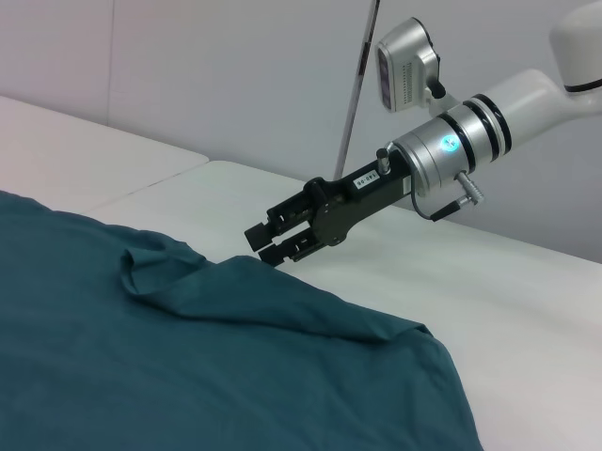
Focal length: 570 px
Prompt: Let me check the distance from the spot at pixel (529, 83) to the spot at pixel (289, 278). In mm, please. Just the number.
Response: 250

Prompt: which of the spot at pixel (289, 278) and the spot at pixel (411, 435) does the camera see from farther away
Response: spot at pixel (289, 278)

Prompt: The spot at pixel (579, 252) and the spot at pixel (276, 318): which of them is farther from the lens?
Response: spot at pixel (579, 252)

Prompt: What's the range from the camera to the spot at pixel (246, 293) in mm? Just the number.
Response: 453

Prompt: Estimate depth: the spot at pixel (543, 420). In mm, please. Just the number.
Response: 404

Prompt: For this image, determine the depth of the spot at pixel (529, 83). In mm, please. Just the number.
Response: 463

Prompt: Give an estimate of the distance between the spot at pixel (276, 318) and the spot at pixel (246, 293). In mm, please. Just the number.
Response: 31

Prompt: How much distance lies between the spot at pixel (579, 252) and the spot at pixel (411, 435), point to point in mm? Just the number.
Response: 497

